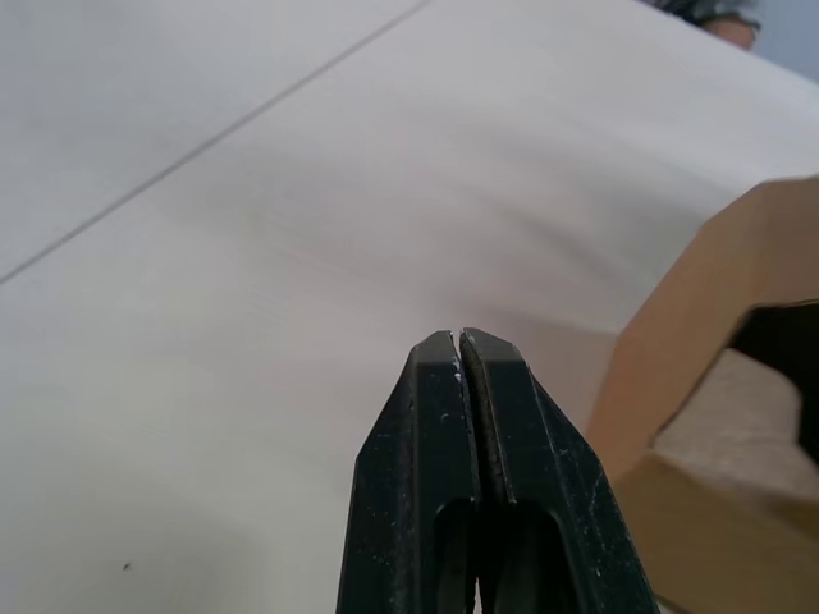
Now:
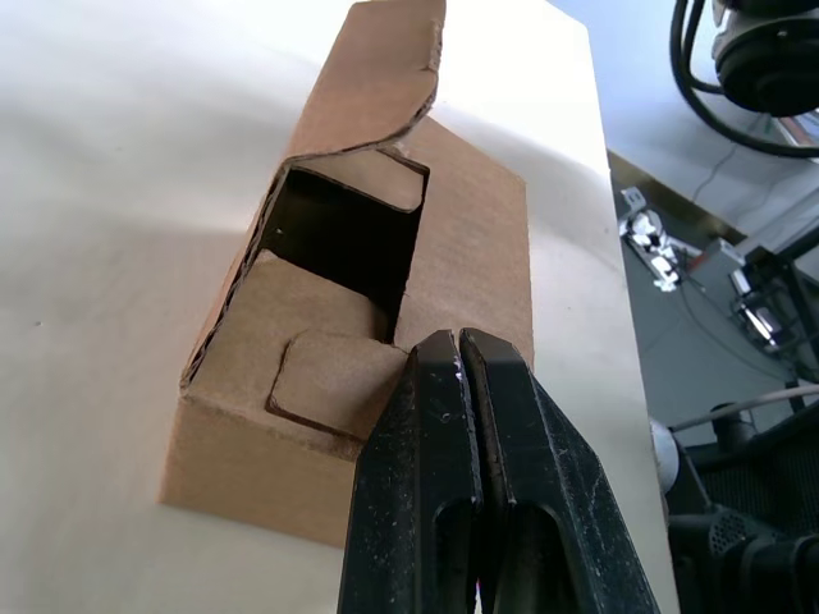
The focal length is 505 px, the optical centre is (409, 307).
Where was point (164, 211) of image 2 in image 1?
[540, 311]
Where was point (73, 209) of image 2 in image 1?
[484, 309]
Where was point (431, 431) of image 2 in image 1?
on the gripper
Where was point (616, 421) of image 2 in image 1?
out of view
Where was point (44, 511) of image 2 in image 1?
hidden
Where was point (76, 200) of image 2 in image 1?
[484, 302]
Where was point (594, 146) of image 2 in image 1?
out of view
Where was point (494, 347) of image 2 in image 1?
on the gripper
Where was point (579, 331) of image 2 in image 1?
out of view
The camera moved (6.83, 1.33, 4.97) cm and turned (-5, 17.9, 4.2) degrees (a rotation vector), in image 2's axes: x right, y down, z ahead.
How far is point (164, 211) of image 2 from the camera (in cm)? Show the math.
Match in image 1: (540, 311)
Lens distortion: small
Corrected for the turn = (540, 311) rotated by (5, -17.9, -4.2) degrees = (378, 263)
Parallax in x = 378 - 164 = 214 px
Pixels from centre = 378 - 409 = -31 px
Depth = (focal length × move right - pixels from centre × move ahead) / parallax = (505 × 6.83 - (-31) × 4.97) / 214 = (3449.15 - (-154.07)) / 214 = 3603.22 / 214 = 16.8 cm
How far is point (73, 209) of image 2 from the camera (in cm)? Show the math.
Match in image 1: (484, 309)
Lens distortion: small
Corrected for the turn = (484, 309) rotated by (5, -17.9, -4.2) degrees = (323, 265)
Parallax in x = 323 - 73 = 250 px
Pixels from centre = 323 - 409 = -86 px
Depth = (focal length × move right - pixels from centre × move ahead) / parallax = (505 × 6.83 - (-86) × 4.97) / 250 = (3449.15 - (-427.42)) / 250 = 3876.57 / 250 = 15.5 cm
